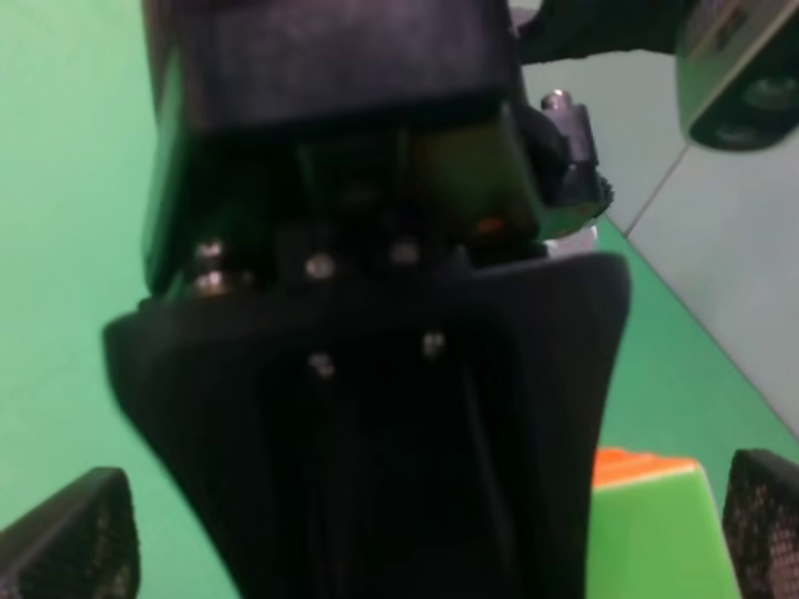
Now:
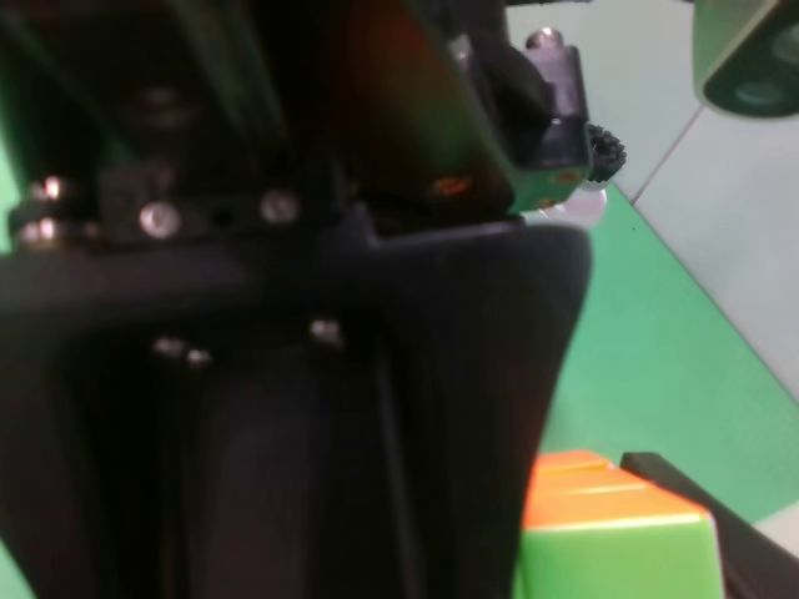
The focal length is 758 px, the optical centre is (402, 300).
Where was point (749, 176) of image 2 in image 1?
[734, 209]
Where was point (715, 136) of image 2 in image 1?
[701, 172]
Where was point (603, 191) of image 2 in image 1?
[594, 227]
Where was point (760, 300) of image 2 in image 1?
[749, 327]
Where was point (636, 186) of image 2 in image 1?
[628, 221]
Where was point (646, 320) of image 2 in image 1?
[640, 347]
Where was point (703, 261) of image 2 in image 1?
[694, 290]
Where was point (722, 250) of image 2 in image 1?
[711, 279]
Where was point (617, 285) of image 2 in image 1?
hidden
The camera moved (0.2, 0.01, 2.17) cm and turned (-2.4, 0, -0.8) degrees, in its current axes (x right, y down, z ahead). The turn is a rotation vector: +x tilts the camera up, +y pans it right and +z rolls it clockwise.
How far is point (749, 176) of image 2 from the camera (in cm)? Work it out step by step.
In image 1: (734, 209)
Lens distortion: small
Without the rotation = (734, 209) rotated by (2.4, 0, 0.8) degrees = (737, 181)
Parallax in x = 737 - 749 = -12 px
Pixels from centre = 737 - 402 = 335 px
Depth = (focal length * move right - pixels from centre * move ahead) / parallax = (758 * 0.2 - 335 * 2.17) / (-12) = (151.6 - 726.95) / (-12) = -575.35 / (-12) = 47.9 cm
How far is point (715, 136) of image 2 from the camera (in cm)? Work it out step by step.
In image 1: (701, 172)
Lens distortion: small
Without the rotation = (701, 172) rotated by (2.4, 0, 0.8) degrees = (705, 143)
Parallax in x = 705 - 715 = -10 px
Pixels from centre = 705 - 402 = 303 px
Depth = (focal length * move right - pixels from centre * move ahead) / parallax = (758 * 0.2 - 303 * 2.17) / (-10) = (151.6 - 657.51) / (-10) = -505.91 / (-10) = 50.6 cm
